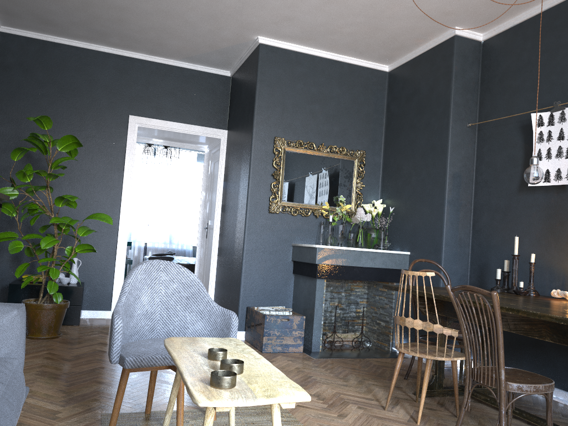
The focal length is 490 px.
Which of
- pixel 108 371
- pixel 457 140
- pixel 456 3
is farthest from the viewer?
pixel 457 140

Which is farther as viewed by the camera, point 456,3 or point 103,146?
point 103,146

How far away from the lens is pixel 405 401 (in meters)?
3.17

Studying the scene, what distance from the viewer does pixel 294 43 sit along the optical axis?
5.00 metres

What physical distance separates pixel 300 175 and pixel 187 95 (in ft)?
6.00

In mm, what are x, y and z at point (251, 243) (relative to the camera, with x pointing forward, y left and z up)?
(4855, 320, -226)

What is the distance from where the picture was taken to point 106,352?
152 inches

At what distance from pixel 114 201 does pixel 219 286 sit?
4.95ft

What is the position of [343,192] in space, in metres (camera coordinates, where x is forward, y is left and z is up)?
(5.20, -0.63, 0.30)

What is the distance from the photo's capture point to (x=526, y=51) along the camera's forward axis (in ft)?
13.2

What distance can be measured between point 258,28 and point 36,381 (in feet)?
11.6

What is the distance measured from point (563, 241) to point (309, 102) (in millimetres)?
2722

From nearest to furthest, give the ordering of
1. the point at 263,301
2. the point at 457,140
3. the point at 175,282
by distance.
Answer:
the point at 175,282, the point at 457,140, the point at 263,301

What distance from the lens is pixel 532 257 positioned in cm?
344

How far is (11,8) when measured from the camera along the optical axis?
15.4 feet

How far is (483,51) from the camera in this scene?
14.7 ft

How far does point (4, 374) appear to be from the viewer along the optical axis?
182cm

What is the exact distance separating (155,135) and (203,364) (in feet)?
17.0

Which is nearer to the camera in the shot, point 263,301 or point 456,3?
point 456,3

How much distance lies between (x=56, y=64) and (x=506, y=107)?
4551mm

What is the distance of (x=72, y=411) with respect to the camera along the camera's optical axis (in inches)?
100

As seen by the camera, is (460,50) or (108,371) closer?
(108,371)

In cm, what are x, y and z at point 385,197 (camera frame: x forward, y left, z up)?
(528, -109, 25)
